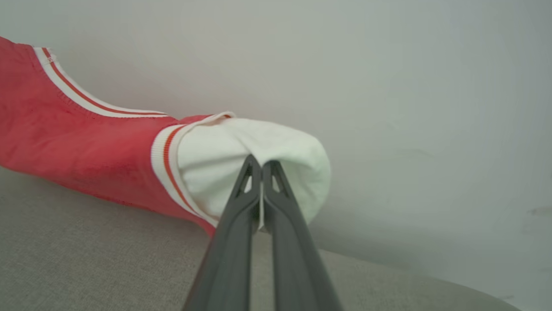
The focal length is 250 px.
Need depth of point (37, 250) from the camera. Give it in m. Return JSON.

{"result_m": 0.221}

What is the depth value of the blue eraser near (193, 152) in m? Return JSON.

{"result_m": null}

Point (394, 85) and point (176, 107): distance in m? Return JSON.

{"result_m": 0.283}

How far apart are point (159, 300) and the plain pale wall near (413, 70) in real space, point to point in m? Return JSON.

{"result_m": 0.349}

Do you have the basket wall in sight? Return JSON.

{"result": false}

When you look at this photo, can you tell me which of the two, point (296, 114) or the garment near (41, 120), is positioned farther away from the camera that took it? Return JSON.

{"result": "point (296, 114)"}

